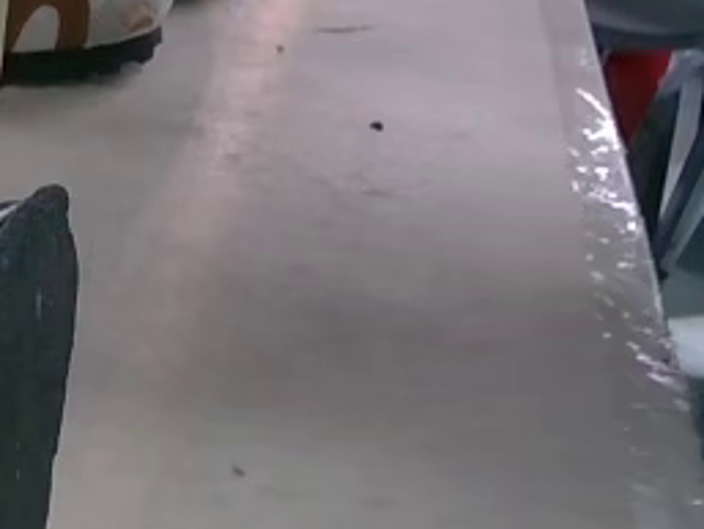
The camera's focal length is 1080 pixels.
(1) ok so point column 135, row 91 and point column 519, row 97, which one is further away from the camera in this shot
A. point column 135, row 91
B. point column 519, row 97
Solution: B
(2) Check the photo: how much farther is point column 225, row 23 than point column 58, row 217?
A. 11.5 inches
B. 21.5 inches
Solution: A
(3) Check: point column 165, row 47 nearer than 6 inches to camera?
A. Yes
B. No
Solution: B
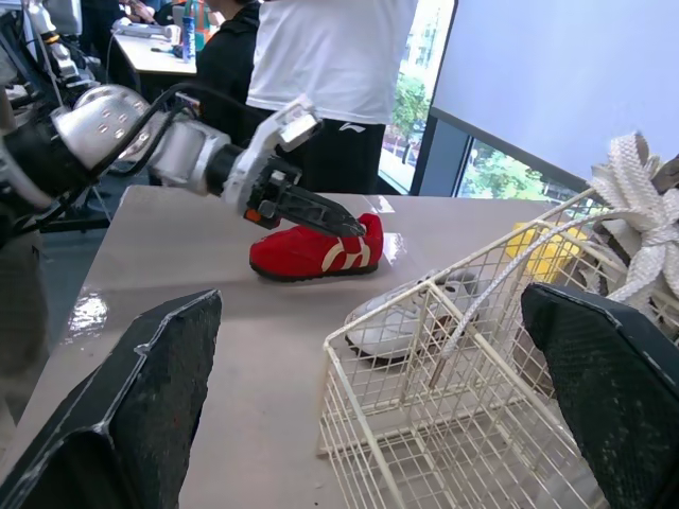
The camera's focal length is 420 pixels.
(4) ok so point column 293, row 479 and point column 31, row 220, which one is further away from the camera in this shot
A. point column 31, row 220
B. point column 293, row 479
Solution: A
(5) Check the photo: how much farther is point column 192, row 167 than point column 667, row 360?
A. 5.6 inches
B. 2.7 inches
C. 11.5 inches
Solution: C
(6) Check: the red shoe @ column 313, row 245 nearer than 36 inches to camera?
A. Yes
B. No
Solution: A
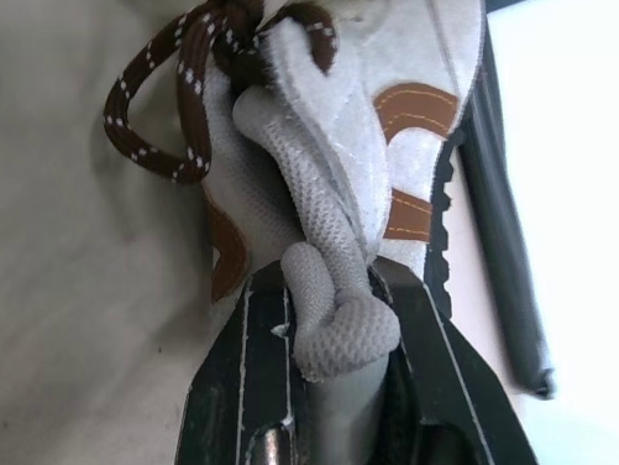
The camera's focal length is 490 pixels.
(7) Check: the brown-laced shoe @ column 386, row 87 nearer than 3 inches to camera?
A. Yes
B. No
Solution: B
